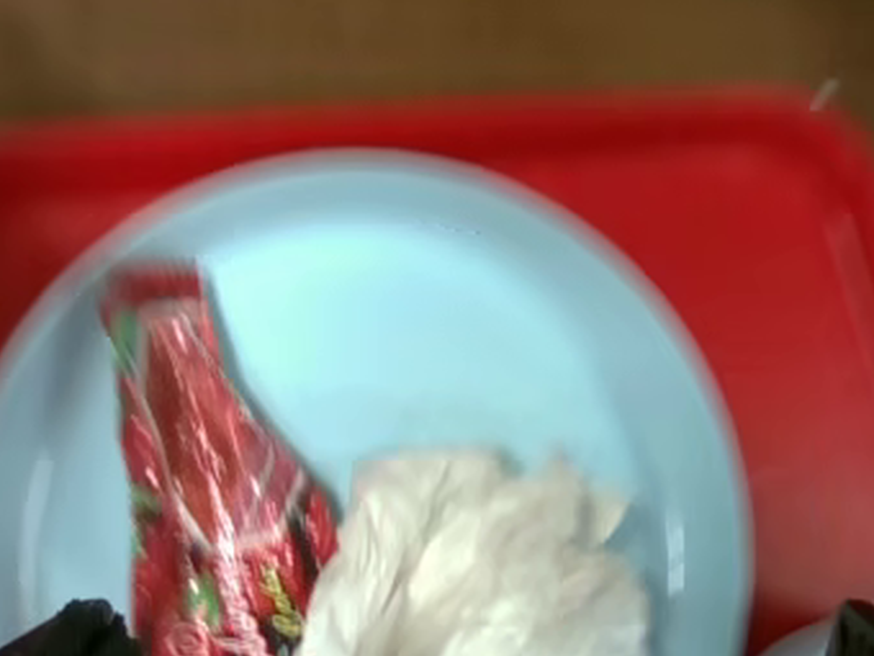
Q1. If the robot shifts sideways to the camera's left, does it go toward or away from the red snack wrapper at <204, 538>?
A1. toward

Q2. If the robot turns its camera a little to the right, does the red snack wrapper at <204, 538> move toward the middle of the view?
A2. no

